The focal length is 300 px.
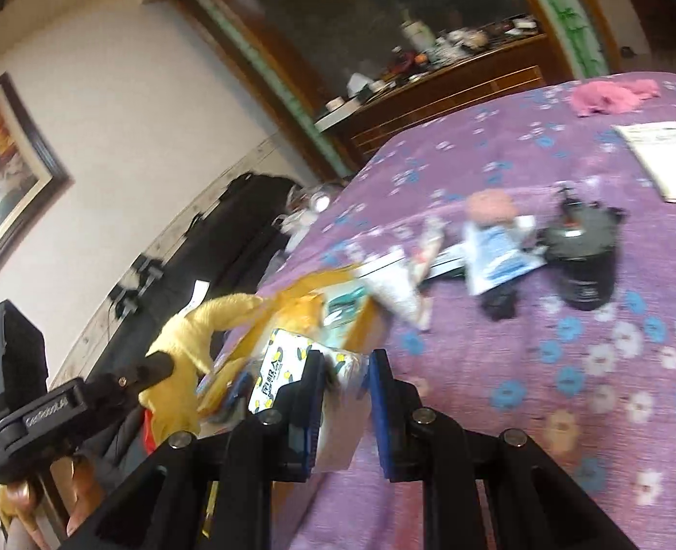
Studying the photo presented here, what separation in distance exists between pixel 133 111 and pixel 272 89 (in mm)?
847

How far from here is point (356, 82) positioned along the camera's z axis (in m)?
1.216

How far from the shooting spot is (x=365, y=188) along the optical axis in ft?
1.970

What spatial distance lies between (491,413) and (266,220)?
1405 millimetres

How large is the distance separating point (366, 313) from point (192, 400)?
16.3 centimetres

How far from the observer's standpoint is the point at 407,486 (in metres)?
0.157

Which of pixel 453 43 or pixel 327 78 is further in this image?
pixel 327 78

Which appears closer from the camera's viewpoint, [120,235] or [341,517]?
[341,517]

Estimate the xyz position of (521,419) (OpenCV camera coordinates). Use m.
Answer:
(0.115, 0.091, 0.146)

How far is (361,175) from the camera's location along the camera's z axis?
676 mm

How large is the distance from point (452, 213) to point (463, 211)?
1.4 centimetres

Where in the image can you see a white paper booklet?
(674, 157)

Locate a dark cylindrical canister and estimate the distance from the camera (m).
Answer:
(586,264), 0.140 m

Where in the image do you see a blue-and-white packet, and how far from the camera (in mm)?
(499,254), 221 mm

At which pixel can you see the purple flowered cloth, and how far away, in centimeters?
(591, 391), 12.5 centimeters

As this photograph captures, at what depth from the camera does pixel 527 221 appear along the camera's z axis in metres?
0.230

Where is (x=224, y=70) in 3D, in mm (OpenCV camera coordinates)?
(-777, -1378, 1568)

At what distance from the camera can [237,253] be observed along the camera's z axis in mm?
1332

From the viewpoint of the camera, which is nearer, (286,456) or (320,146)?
(286,456)

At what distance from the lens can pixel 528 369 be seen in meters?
0.167

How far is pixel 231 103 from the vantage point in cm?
162.5
